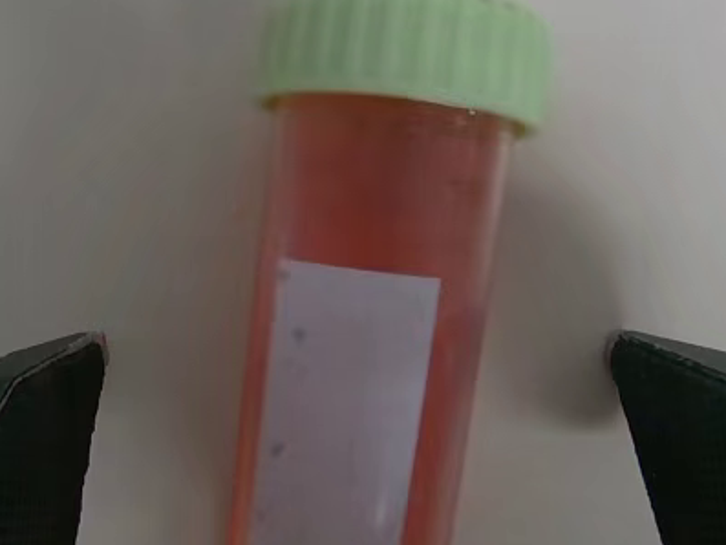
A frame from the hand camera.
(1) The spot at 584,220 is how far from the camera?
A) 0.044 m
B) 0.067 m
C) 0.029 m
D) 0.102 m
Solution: D
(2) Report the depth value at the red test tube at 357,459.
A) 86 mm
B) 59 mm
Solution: A
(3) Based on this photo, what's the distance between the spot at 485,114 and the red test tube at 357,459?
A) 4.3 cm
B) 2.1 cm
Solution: A
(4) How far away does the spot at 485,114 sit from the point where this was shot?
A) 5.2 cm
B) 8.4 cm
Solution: B
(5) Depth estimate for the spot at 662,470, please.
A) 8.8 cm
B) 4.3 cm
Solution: A
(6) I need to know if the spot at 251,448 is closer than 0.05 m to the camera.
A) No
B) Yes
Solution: A
